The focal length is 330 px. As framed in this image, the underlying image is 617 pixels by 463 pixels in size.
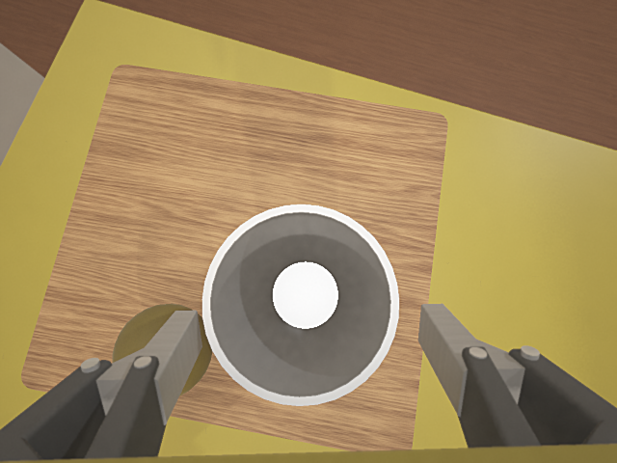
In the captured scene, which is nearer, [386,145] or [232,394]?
[232,394]

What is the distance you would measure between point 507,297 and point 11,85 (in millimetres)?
686

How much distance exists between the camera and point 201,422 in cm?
22.5

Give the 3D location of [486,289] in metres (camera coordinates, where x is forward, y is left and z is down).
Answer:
(0.239, -0.128, 0.042)

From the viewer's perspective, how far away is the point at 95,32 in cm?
27.6

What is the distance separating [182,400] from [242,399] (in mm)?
41

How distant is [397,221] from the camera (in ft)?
0.81

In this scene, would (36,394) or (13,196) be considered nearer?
(36,394)

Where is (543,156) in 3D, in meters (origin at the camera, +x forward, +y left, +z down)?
(0.255, -0.181, -0.057)

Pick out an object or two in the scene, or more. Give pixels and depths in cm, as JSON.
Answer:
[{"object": "cup", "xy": [300, 305], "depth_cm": 23.3}]

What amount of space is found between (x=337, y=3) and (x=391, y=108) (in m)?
1.39

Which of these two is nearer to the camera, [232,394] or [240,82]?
[232,394]

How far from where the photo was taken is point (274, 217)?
0.13m

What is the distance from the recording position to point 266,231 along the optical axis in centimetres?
14.4

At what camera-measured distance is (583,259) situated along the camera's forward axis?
242mm

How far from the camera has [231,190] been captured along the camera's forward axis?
0.828 feet

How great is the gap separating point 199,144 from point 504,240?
24.2 cm

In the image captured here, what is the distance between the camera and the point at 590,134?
4.136 feet
